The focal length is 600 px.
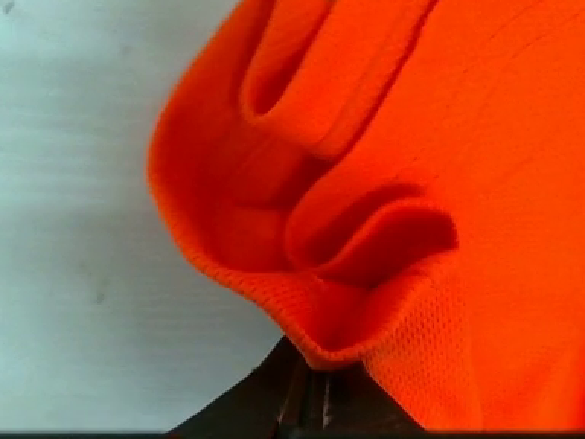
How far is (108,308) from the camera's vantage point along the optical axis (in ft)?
0.458

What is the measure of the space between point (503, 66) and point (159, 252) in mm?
86

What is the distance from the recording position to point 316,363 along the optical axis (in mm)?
110

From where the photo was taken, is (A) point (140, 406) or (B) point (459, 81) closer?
(B) point (459, 81)

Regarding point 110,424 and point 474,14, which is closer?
point 474,14

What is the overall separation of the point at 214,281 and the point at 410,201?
0.049 m

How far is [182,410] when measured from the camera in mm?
158

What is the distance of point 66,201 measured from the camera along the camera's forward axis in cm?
12.3

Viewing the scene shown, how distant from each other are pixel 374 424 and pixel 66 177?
77 mm

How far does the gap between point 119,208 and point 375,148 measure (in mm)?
56

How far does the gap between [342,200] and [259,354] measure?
4.7cm

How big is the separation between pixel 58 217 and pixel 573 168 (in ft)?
0.387

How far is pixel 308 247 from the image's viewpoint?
14.0 centimetres

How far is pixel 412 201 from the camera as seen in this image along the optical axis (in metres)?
0.137

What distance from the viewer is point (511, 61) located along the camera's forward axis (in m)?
0.131

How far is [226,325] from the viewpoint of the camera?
14.8cm

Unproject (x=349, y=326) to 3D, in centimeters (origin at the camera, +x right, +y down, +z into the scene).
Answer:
(1.3, 2.4, 13.4)

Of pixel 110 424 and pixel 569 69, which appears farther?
pixel 110 424

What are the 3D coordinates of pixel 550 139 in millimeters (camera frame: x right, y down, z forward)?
(61, -19, 139)

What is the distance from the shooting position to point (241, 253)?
137 millimetres

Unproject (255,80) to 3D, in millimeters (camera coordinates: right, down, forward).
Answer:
(-7, -27, 122)
